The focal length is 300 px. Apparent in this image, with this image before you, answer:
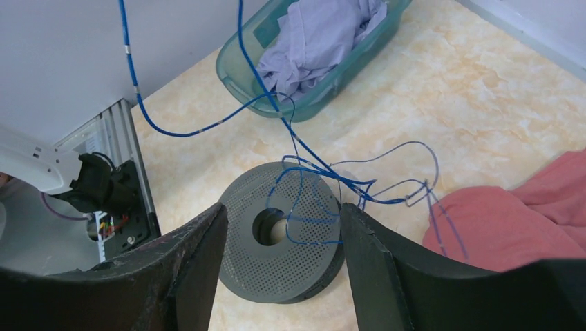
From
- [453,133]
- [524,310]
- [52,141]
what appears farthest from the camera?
[52,141]

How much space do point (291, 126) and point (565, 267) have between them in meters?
0.54

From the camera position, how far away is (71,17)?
593 millimetres

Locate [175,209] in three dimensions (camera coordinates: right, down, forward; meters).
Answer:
(-0.224, 0.081, 0.570)

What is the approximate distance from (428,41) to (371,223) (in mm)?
540

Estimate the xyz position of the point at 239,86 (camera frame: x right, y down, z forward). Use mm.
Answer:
(-96, -146, 536)

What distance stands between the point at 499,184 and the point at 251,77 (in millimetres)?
476

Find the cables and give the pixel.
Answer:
(311, 166)

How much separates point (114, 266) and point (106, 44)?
2.476 feet

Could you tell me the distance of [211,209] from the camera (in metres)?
0.13

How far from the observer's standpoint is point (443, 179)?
43.4 cm

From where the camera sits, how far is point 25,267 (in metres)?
0.62

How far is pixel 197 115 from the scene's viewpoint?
65.7 centimetres

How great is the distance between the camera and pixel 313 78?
545 mm

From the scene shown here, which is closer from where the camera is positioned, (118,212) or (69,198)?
(69,198)

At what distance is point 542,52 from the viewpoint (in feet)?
1.52

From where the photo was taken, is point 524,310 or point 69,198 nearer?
point 524,310

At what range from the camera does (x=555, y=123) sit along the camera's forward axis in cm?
41.5
